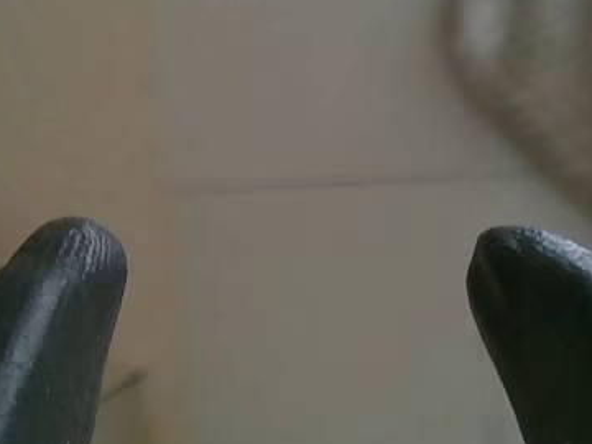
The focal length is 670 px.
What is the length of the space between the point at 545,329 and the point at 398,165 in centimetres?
29.1

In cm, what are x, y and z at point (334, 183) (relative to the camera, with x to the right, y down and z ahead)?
(2.2, -2.2, 38.6)

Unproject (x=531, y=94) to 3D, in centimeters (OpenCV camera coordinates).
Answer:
(11.3, -6.1, 32.1)

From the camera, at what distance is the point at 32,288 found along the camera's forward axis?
0.236ft

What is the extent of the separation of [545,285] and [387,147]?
291 mm

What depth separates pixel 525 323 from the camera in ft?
0.28

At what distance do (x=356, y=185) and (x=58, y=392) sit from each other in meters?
0.32

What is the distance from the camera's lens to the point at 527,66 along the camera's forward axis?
0.32 m

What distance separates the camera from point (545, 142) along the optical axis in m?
0.33

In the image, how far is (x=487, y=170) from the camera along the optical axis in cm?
34.9

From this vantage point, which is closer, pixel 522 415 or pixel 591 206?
pixel 522 415

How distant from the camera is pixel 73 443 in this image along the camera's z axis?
0.249ft

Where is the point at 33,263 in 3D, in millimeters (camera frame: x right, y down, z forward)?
(-31, 5, 77)

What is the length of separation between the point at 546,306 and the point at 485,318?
0.02 m

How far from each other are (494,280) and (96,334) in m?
0.06

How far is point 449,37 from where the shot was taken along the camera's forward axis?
0.33 m

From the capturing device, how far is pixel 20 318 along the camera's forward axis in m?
0.07

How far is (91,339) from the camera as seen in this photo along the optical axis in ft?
0.27

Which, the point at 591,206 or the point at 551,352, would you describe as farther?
the point at 591,206

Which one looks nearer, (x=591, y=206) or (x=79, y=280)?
(x=79, y=280)
